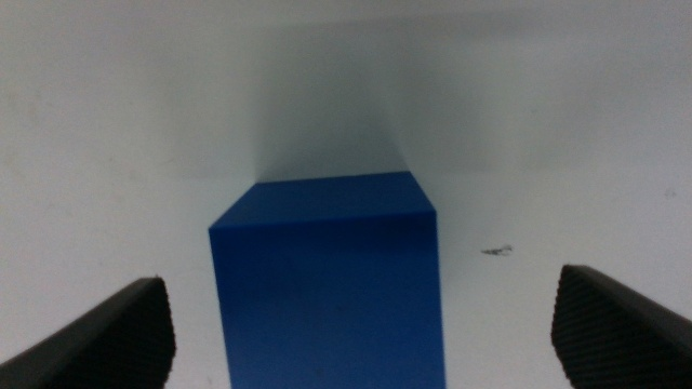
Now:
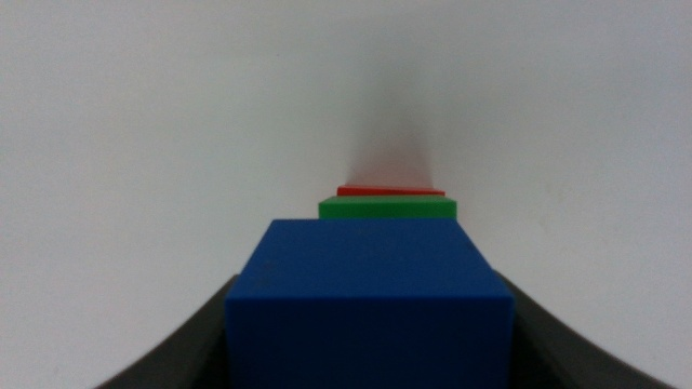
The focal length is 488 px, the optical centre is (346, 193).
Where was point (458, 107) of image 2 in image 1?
out of view
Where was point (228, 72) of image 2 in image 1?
out of view
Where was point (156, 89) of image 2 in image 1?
out of view
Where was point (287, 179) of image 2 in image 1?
out of view
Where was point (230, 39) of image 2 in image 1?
out of view
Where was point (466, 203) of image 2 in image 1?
out of view
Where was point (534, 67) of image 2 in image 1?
out of view
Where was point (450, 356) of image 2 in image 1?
moved
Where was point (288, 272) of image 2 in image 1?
on the gripper
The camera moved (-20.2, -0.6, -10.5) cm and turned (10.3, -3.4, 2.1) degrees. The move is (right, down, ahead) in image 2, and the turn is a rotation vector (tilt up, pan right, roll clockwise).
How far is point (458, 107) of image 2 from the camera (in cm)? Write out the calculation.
In image 1: out of view, so can't triangulate
Estimated depth ≈ 26.5 cm
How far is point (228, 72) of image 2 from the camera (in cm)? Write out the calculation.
In image 1: out of view, so can't triangulate
Estimated depth ≈ 27.0 cm
